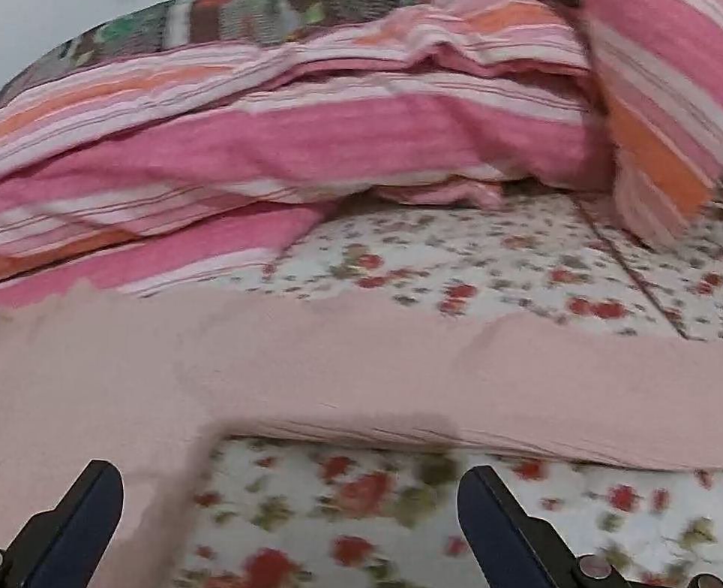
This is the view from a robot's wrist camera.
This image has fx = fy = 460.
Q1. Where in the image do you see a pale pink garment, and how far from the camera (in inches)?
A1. (19, 418), 8.7in

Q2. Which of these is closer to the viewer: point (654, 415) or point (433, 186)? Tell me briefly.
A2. Point (654, 415) is the nearer one.

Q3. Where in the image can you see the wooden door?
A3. I don't see the wooden door anywhere in the frame.

